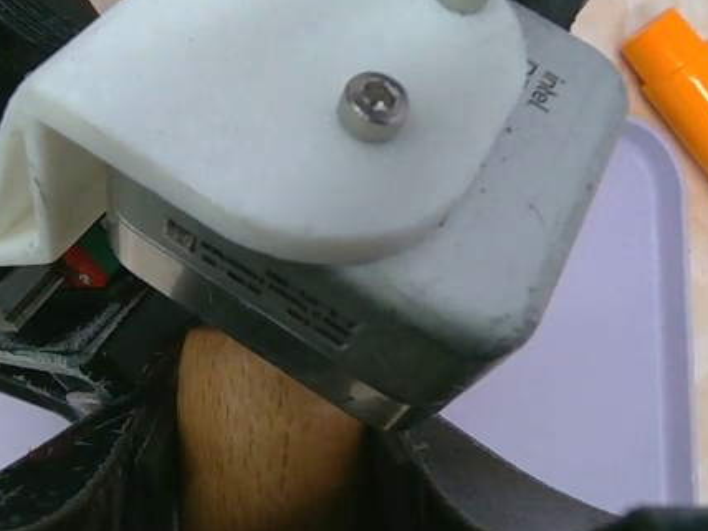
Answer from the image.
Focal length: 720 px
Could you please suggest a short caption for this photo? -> Close-up of an Intel camera on a white bracket
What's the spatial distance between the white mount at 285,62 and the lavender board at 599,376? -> Approximately 28.8 centimeters
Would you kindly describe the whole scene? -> A silver Intel-branded camera module, held by a white bracket with a metal bolt, fills much of the view. Below it is a rounded wooden object between dark gripper-like parts. A lavender flat surface with a raised rim lies behind, and an orange object sits on a pale surface at the top right.
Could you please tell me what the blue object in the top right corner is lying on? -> It's orange, not blue; a pale surface.
